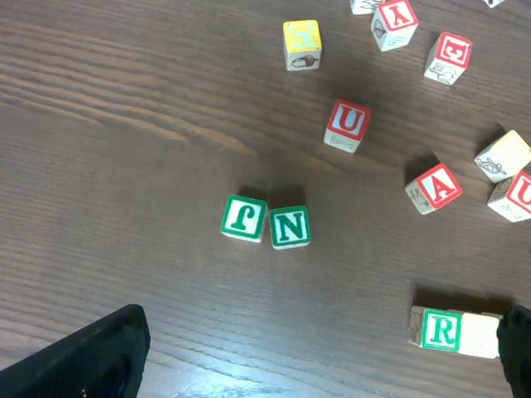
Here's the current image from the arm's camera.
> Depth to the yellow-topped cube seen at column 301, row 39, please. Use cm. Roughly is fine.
31 centimetres
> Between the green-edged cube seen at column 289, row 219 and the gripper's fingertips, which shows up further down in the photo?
The gripper's fingertips
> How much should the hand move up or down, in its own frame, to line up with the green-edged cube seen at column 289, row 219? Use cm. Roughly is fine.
6 centimetres down
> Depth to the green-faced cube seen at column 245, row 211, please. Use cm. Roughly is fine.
27 centimetres
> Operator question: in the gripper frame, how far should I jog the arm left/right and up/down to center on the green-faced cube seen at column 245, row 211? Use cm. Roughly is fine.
6 centimetres to the left; 6 centimetres down
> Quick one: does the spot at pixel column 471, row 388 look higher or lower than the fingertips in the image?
Lower
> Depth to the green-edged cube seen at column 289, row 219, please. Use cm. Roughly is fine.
27 centimetres
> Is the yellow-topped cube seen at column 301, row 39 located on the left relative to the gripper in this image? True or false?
True
